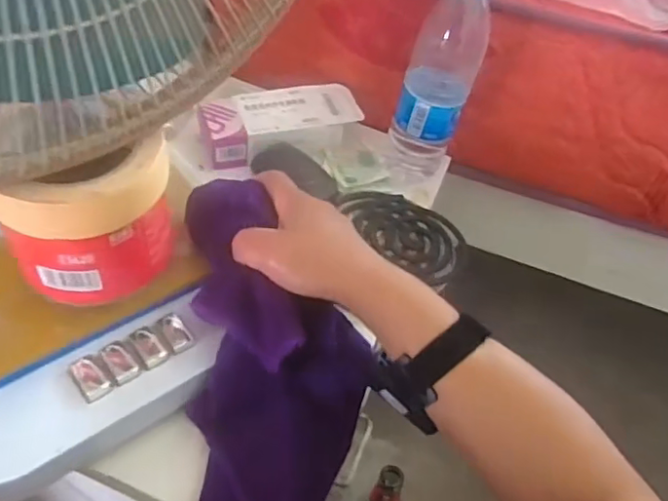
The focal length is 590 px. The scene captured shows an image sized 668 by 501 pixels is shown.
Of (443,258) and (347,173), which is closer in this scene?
(443,258)

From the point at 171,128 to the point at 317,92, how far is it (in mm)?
168

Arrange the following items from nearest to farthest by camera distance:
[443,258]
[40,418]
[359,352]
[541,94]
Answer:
1. [40,418]
2. [359,352]
3. [443,258]
4. [541,94]

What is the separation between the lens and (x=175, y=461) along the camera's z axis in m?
0.41

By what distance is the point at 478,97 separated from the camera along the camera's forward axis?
631 millimetres

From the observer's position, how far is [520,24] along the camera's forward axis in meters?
0.58

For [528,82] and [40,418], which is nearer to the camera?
[40,418]

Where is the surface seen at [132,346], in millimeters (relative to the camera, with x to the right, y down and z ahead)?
(-140, 67, 409)

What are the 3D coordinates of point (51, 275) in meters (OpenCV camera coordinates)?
(-0.176, 0.015, 0.367)

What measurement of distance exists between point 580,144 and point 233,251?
16.28 inches

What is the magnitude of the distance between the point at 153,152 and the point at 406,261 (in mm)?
266

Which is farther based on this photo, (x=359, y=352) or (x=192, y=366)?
(x=359, y=352)

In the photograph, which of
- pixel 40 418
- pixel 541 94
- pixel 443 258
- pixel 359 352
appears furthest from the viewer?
pixel 541 94

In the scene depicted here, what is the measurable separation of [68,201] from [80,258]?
6.3 centimetres

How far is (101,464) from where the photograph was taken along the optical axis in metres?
0.40

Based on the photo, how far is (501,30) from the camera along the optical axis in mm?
586

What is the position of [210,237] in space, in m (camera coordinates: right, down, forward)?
(-0.086, -0.009, 0.412)

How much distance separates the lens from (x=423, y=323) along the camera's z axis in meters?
0.38

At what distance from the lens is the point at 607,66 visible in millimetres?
568

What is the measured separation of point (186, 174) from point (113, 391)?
207 millimetres

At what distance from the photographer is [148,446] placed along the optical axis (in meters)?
0.41

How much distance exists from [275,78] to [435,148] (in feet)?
0.75

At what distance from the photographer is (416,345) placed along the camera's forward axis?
1.242 ft
